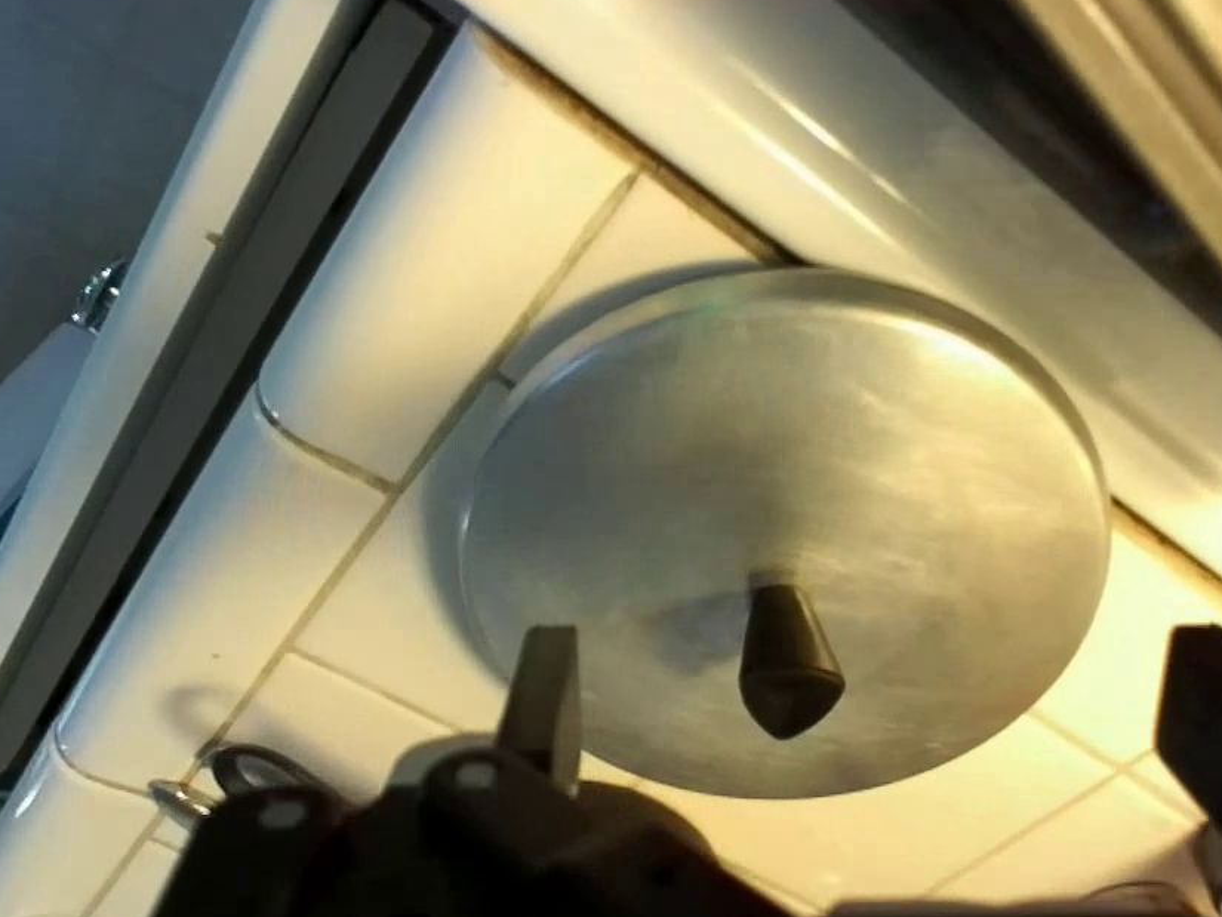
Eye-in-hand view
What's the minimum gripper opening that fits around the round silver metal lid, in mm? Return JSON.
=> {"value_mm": 145}
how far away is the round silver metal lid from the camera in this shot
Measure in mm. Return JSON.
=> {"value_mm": 227}
